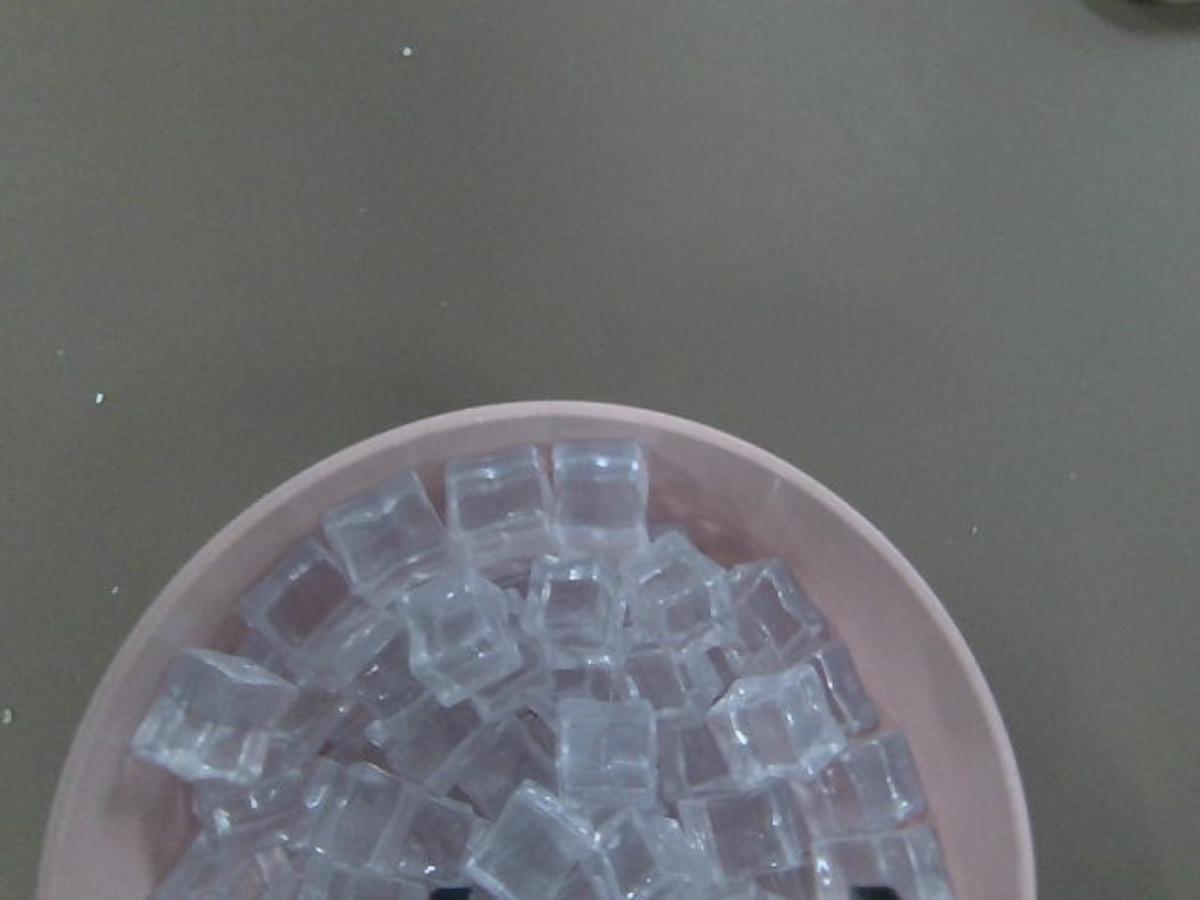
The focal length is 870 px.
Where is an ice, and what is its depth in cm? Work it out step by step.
Position in the image: (210, 720)
Endpoints: (160, 692), (269, 746)
Apparent size = √((269 - 160)² + (746 - 692)²) = 122 px
Actual size ≈ 2.6 cm
Depth = focal length × actual size / apparent size = 870 × 2.6 / 122 = 18.5 cm
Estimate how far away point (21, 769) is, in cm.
25.3
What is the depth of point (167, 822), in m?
0.198
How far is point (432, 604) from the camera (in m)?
0.199
